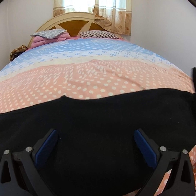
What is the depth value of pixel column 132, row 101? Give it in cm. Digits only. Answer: 15.8
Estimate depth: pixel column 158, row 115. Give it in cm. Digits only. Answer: 13.6
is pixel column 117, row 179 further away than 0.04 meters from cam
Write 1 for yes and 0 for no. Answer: 1
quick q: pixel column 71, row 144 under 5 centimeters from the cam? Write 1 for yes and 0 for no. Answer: 0
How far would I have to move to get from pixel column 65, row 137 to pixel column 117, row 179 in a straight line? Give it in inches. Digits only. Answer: 3.4
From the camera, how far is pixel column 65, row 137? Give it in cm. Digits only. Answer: 11.0
